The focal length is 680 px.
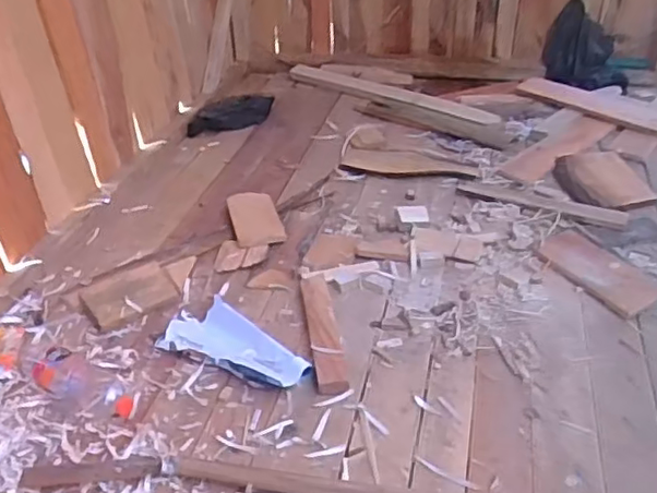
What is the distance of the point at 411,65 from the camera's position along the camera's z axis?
2191 mm

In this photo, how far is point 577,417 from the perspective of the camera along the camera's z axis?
100.7 centimetres

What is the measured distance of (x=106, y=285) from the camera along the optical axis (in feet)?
4.017

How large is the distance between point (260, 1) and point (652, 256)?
1.576 m

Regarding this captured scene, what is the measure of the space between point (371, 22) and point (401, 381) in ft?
4.935

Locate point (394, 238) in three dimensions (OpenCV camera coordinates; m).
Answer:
(0.136, -0.017, 1.405)

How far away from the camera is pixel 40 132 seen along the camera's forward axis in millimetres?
1360

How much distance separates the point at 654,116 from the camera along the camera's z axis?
1800 millimetres

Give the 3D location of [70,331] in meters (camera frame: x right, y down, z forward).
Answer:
(-0.446, 0.146, 1.178)

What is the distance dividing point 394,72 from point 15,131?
4.101ft

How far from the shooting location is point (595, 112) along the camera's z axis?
1.838 m

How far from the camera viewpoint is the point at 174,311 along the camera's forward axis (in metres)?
1.228

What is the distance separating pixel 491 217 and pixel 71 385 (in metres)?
0.882

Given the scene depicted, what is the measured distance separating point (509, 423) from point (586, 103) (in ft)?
3.905

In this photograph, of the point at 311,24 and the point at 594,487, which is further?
the point at 311,24

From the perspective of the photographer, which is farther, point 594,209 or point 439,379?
point 594,209

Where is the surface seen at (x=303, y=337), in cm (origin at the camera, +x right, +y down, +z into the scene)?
(-4.2, 15.5, 116.3)

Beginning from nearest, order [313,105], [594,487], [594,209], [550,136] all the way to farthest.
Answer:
[594,487], [594,209], [550,136], [313,105]

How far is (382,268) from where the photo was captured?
1308 mm

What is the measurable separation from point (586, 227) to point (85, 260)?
1.015m

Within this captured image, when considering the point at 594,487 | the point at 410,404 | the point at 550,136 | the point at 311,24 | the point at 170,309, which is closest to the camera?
the point at 594,487

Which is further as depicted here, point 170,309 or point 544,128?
point 544,128

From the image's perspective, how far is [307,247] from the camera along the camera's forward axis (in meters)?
1.367
